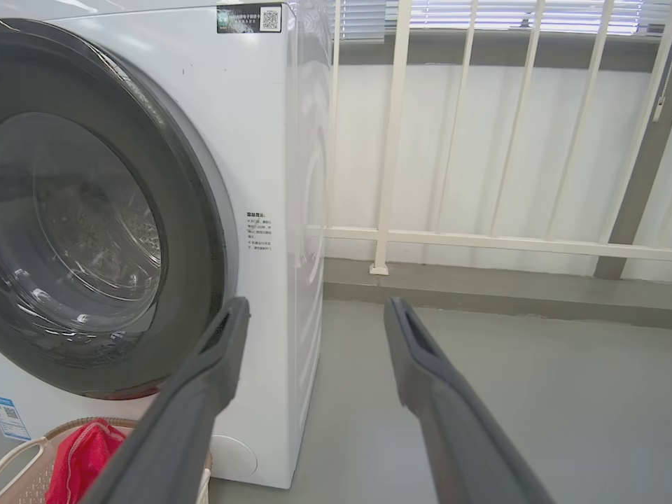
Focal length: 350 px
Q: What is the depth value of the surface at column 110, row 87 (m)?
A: 0.33 m
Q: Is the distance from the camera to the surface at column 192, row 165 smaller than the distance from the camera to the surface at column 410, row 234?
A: yes
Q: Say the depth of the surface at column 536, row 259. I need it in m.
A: 1.42 m
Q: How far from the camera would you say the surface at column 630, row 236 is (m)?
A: 1.36 m
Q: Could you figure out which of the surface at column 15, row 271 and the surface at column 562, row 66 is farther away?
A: the surface at column 562, row 66
